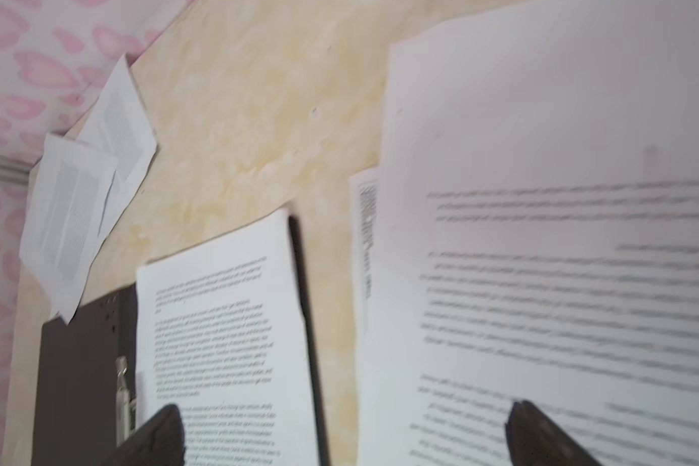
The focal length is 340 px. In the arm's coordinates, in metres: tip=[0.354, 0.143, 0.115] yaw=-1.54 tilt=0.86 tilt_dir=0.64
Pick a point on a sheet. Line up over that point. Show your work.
Sheet: at (602, 268)
Spot straight below the gripper: (453, 364)
Gap right in the image ≈ 0.069 m
Gap up in the image ≈ 0.044 m
Image right, in the arm's axes = (cos(yaw), sin(yaw)) = (cos(-1.54), sin(-1.54)) = (0.031, -1.000)
Image up, in the arm's axes = (-sin(yaw), cos(yaw)) = (1.000, 0.031)
Move = gap right × image right + gap up × image up = 0.069 × (0.031, -1.000) + 0.044 × (1.000, 0.031) = (0.046, -0.068) m
New position = tip + move = (0.354, 0.143) + (0.046, -0.068) = (0.400, 0.075) m
Distance to move = √(0.046² + (-0.068)²) = 0.082 m
Lined up before moving (within 0.02 m)? 0.082 ≥ 0.02, so no
